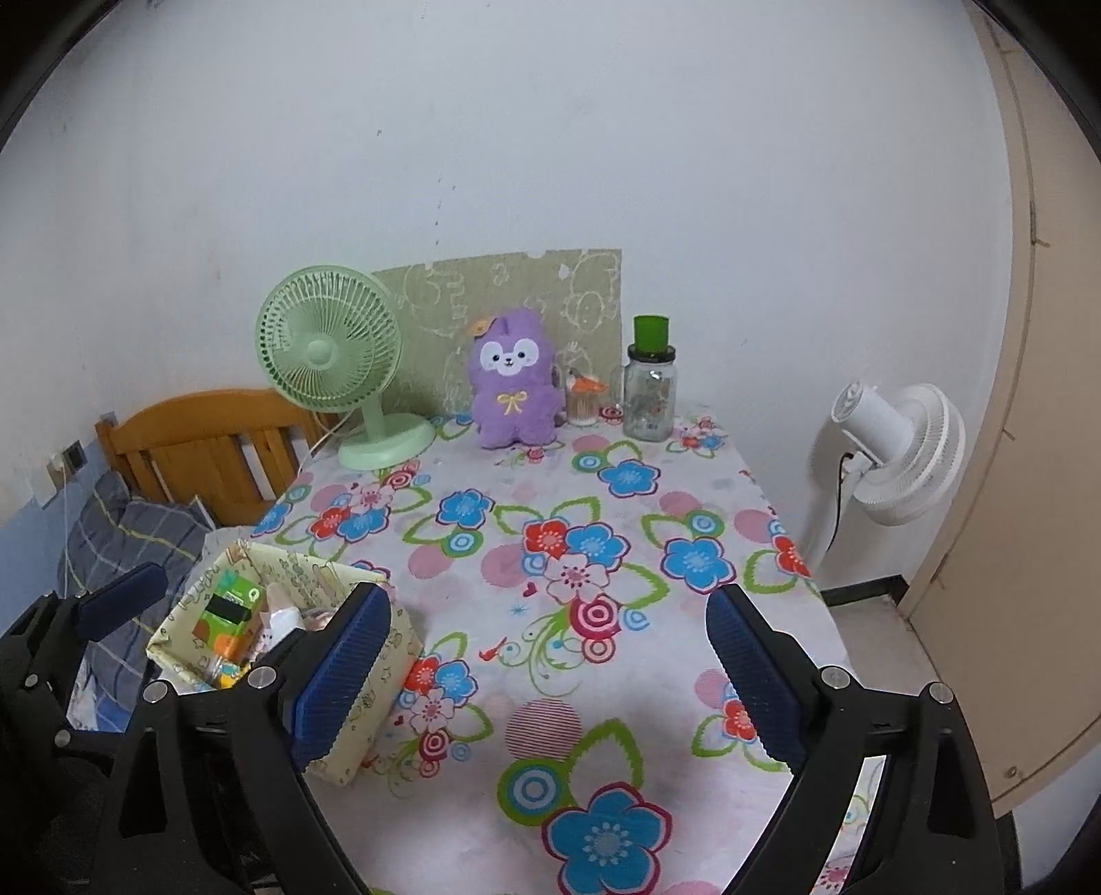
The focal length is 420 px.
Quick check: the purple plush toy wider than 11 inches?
No.
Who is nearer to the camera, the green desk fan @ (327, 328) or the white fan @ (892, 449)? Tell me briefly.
I'd say the green desk fan.
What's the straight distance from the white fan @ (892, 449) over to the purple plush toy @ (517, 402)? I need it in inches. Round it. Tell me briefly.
My estimate is 27 inches.
